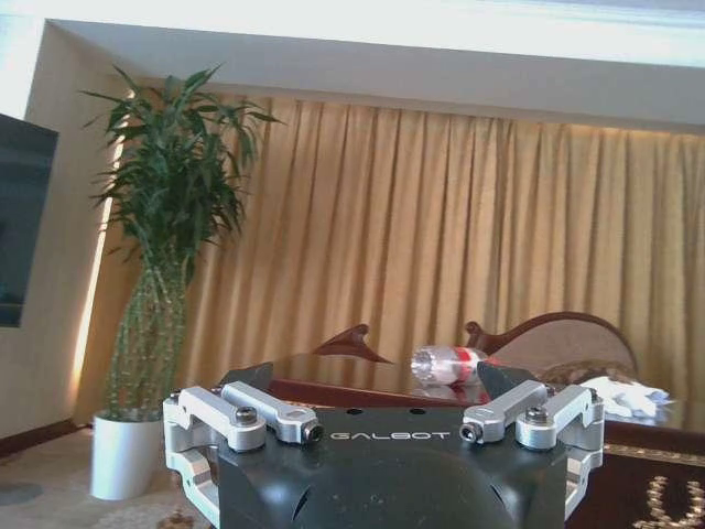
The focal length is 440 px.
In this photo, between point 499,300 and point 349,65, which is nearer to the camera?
point 349,65

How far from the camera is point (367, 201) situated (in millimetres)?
2817

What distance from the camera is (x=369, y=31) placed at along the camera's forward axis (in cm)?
208.9

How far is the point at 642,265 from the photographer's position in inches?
105.52

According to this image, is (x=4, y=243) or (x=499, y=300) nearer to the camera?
(x=4, y=243)

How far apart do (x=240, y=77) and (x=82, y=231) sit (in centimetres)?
134.6

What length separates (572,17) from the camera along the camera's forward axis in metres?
2.032

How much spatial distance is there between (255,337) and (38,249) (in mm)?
1273

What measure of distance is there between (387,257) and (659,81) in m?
1.684

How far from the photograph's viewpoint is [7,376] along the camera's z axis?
2.213 m

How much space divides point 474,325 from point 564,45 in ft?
4.590

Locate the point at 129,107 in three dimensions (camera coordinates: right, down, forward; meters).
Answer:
(-1.146, -0.826, 2.191)

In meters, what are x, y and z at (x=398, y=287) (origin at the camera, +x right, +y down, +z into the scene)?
(0.273, 0.109, 2.714)

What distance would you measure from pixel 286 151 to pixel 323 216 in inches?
19.96

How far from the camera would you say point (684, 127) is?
267.2cm

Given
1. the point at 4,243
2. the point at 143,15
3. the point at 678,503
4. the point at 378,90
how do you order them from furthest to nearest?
1. the point at 378,90
2. the point at 143,15
3. the point at 4,243
4. the point at 678,503

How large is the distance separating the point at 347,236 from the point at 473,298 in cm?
87.2

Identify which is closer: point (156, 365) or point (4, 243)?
point (4, 243)

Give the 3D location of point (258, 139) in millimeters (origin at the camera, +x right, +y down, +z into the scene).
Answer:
(-640, -867, 2881)

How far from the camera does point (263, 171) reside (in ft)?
9.383

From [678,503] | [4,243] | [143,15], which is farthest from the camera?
[143,15]

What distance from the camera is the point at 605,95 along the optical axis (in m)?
2.323

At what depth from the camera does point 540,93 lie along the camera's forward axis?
7.788 feet
